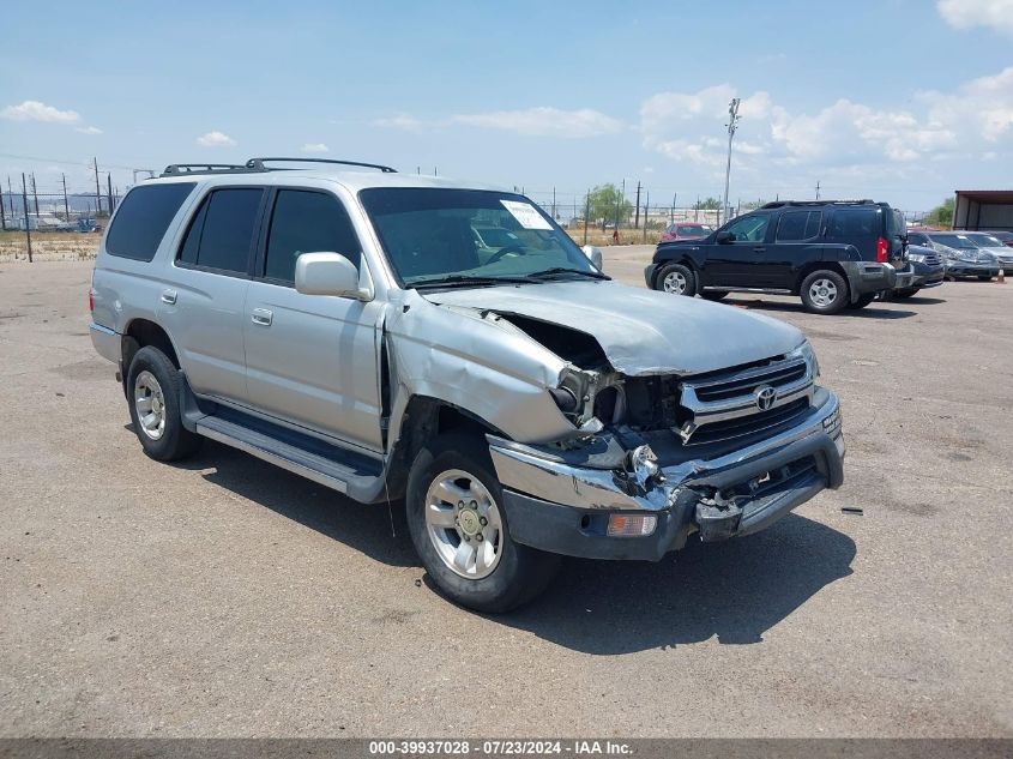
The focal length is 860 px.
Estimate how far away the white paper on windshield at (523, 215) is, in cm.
545.7
